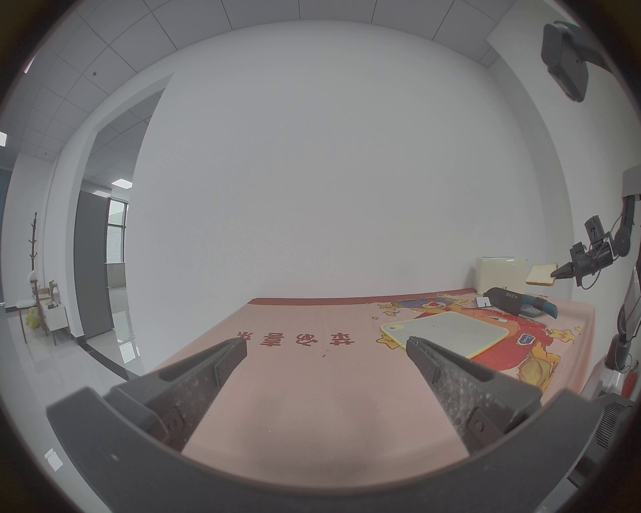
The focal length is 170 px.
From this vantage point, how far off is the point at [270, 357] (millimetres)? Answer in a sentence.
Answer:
From where the picture was taken, the point at [270, 357] is about 269 mm away.
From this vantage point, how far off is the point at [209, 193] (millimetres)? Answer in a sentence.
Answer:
From where the picture was taken, the point at [209, 193] is about 681 mm away.
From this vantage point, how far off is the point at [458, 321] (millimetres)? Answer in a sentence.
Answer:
From where the picture was taken, the point at [458, 321] is about 354 mm away.
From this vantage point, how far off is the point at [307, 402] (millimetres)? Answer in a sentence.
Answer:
From where the picture was taken, the point at [307, 402] is about 169 mm away.
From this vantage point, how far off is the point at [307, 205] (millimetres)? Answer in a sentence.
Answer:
From where the picture was taken, the point at [307, 205] is about 692 mm away.
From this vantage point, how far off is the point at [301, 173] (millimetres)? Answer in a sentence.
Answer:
From where the picture was taken, the point at [301, 173] is about 687 mm away.
